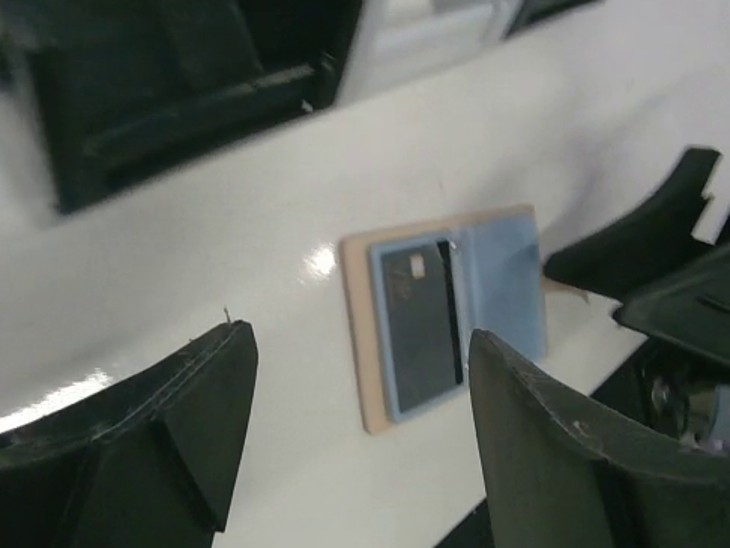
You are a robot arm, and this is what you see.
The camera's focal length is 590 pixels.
How far away does point (715, 383) sit from the point where this was shot? Answer in inches. Number only. 22.3
Depth to point (156, 293), please. Answer in inches. Number only. 9.3
Is point (648, 440) nearer than 2 inches to the camera or not? Answer yes or no. No.
I'd like the distance from the camera to point (179, 141). Answer in inches. Number only. 8.0
In the actual world, point (248, 536) is how far from point (32, 102)? Answer in inches. Number only. 7.9
